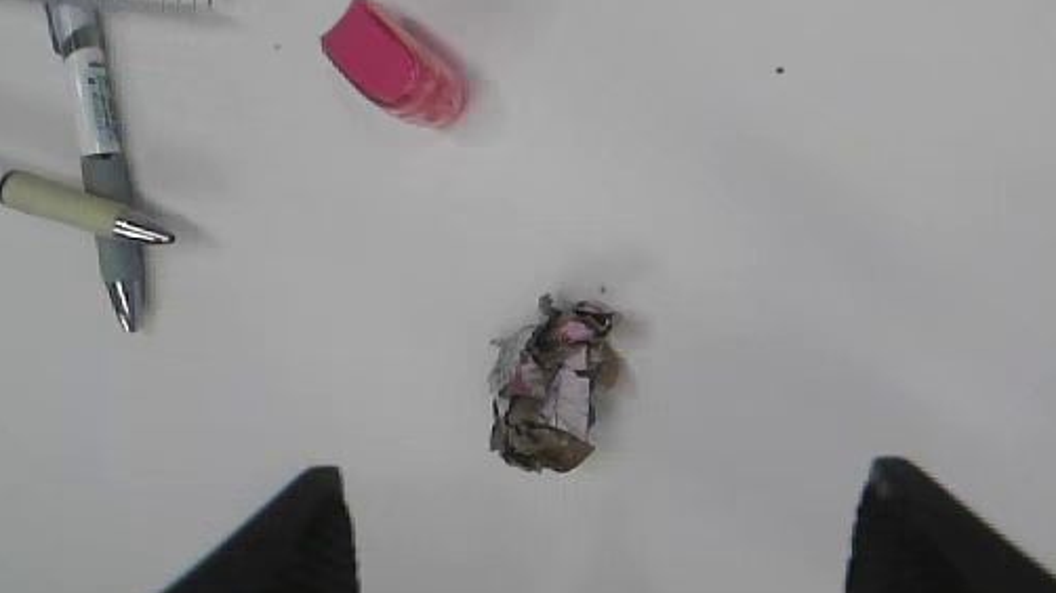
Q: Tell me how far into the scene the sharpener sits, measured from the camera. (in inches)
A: Approx. 11 inches
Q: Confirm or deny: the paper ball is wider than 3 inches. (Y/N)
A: N
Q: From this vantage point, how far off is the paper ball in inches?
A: Approx. 11 inches
